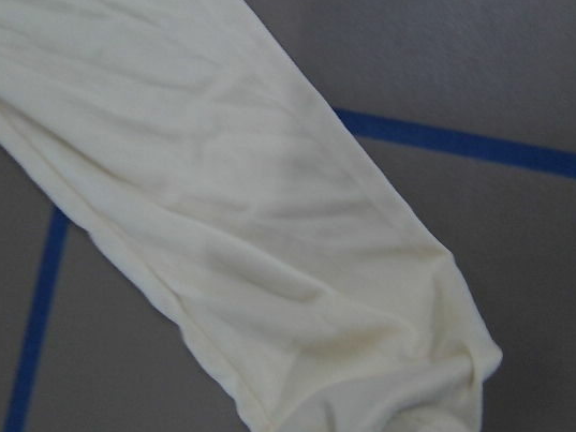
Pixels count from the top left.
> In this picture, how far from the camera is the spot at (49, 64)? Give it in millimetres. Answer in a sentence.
From the viewpoint of this photo, the spot at (49, 64) is 235 millimetres away.
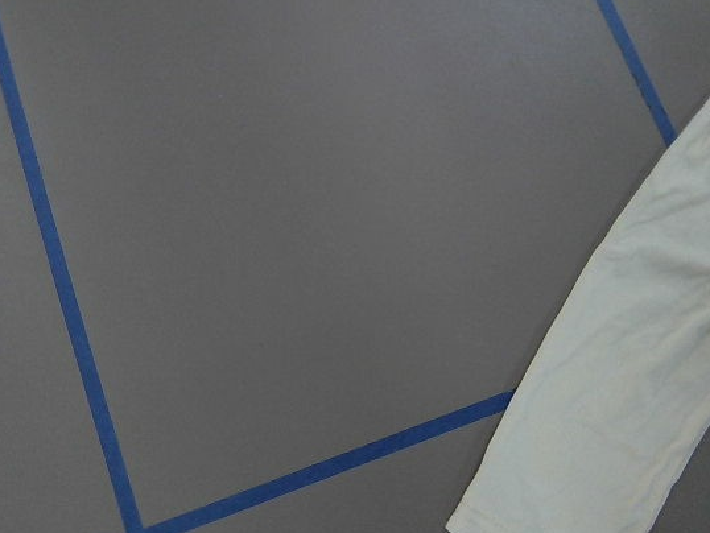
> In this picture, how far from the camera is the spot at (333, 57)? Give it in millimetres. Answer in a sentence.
From the viewpoint of this photo, the spot at (333, 57) is 409 millimetres away.
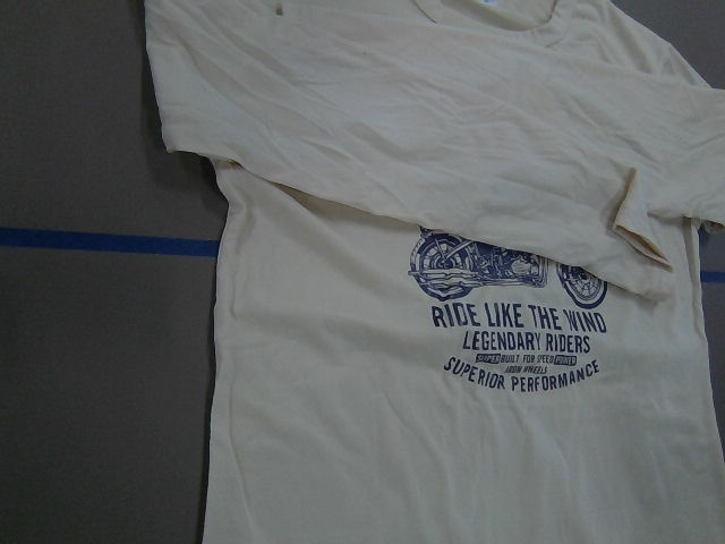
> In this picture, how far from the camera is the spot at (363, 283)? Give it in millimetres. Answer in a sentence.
From the viewpoint of this photo, the spot at (363, 283) is 340 millimetres away.
